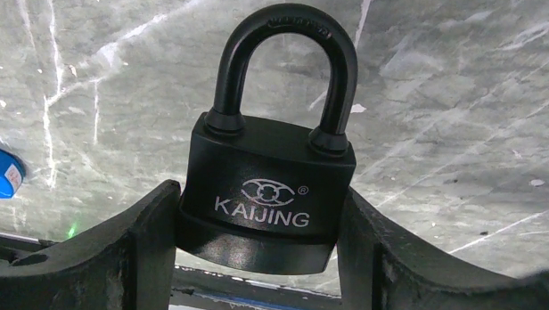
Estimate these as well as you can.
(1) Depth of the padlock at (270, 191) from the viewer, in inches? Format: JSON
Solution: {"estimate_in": 4.7}
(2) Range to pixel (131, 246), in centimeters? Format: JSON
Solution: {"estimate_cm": 8.9}
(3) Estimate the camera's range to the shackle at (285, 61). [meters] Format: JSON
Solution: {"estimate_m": 0.171}
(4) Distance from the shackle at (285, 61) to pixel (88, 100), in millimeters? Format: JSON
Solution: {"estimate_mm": 117}
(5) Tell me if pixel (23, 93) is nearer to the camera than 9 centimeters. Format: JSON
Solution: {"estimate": false}
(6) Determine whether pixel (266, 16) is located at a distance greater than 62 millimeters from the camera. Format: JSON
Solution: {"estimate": true}
